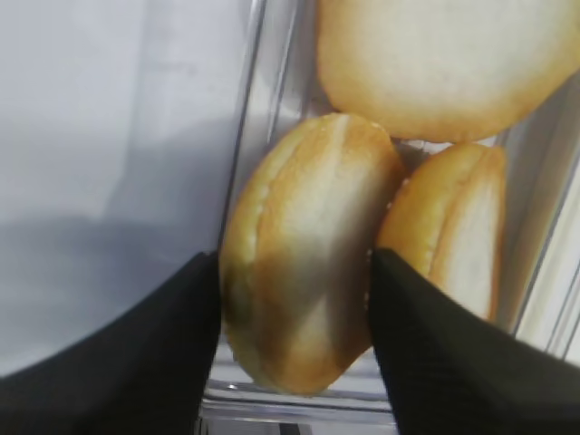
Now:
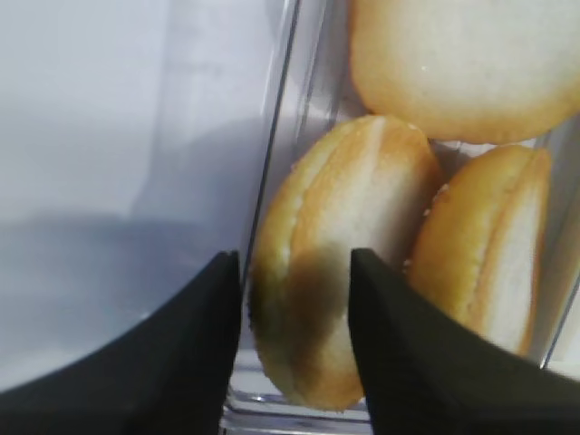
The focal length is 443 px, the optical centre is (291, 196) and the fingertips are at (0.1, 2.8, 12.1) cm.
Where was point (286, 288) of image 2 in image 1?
[252, 272]
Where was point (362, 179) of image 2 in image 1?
[326, 173]
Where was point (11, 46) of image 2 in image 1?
out of view
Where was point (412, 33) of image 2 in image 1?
[375, 37]
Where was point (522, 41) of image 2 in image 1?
[476, 46]
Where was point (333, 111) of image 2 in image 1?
[303, 112]
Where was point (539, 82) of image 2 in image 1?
[493, 85]
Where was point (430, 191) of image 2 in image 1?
[393, 186]
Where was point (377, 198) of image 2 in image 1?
[342, 191]
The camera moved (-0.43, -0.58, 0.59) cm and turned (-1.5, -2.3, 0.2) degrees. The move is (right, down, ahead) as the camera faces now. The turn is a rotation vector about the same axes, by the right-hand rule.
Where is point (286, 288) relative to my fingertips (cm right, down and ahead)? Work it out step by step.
In image 1: (252, 272)
Lens distortion: small
Without the rotation = (252, 272) rotated by (1.5, 2.3, -0.2) degrees = (270, 260)
Disparity in y = 260 - 288 = -28 px
Pixels from centre = 260 - 196 = 64 px
Depth = (focal length × move down - pixels from centre × move ahead) / disparity = (443 × (-0.58) - 64 × 0.59) / (-28) = (-256.94 - 37.76) / (-28) = -294.7 / (-28) = 10.5 cm
Right of the camera = (x - centre x) × depth / focal length = (286 - 291) × 10.5 / 443 = -0.1 cm
Down from the camera = (y - centre y) × depth / focal length = (288 - 196) × 10.5 / 443 = 2.2 cm
From the fingertips = (right, down, depth) - fingertips = (-0.1, 2.2, 10.5) - (0.1, 2.8, 12.1) = (-0.2, -0.6, -1.6) cm
Between the fingers? maybe
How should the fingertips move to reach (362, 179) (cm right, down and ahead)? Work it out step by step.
In image 1: (326, 173)
Lens distortion: small
Without the rotation = (326, 173) rotated by (1.5, 2.3, -0.2) degrees = (344, 161)
Disparity in x = 344 - 362 = -18 px
Pixels from centre = 344 - 291 = 53 px
Depth = (focal length × move right - pixels from centre × move ahead) / disparity = (443 × (-0.43) - 53 × 0.59) / (-18) = (-190.49 - 31.27) / (-18) = -221.76 / (-18) = 12.3 cm
Right of the camera = (x - centre x) × depth / focal length = (362 - 291) × 12.3 / 443 = 2.0 cm
Down from the camera = (y - centre y) × depth / focal length = (179 - 196) × 12.3 / 443 = -0.5 cm
From the fingertips = (right, down, depth) - fingertips = (2.0, -0.5, 12.3) - (0.1, 2.8, 12.1) = (1.9, -3.3, 0.2) cm
Between the fingers? no
